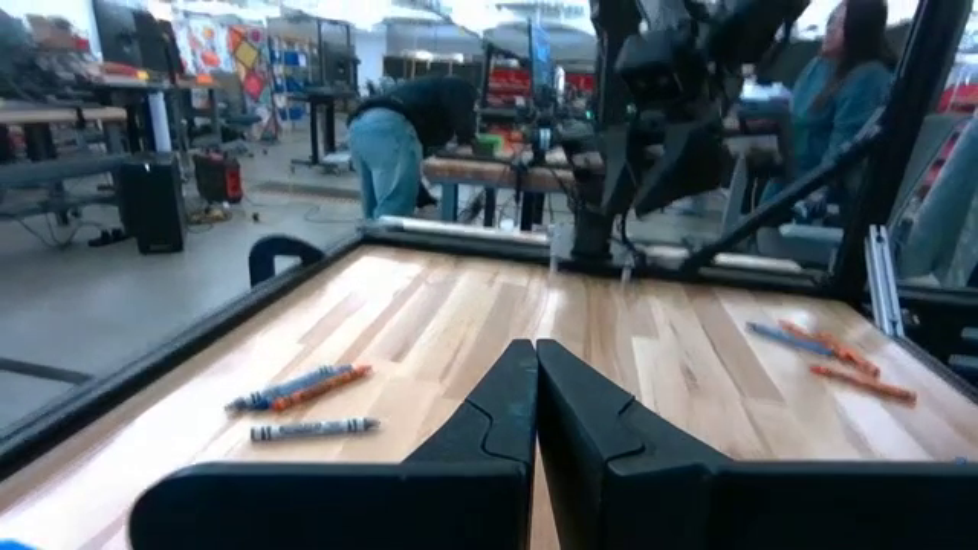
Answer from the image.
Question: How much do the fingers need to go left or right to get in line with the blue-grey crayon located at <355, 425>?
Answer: 5 in left

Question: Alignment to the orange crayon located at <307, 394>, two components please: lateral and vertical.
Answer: 6 in left, 7 in down

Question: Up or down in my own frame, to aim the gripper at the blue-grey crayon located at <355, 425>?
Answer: Down

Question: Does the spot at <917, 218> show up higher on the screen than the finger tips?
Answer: Yes

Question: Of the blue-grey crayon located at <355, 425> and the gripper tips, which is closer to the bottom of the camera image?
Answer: The blue-grey crayon located at <355, 425>

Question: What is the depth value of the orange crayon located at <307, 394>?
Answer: 16 in

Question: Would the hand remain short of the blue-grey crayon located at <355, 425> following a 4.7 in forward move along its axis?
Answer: Yes

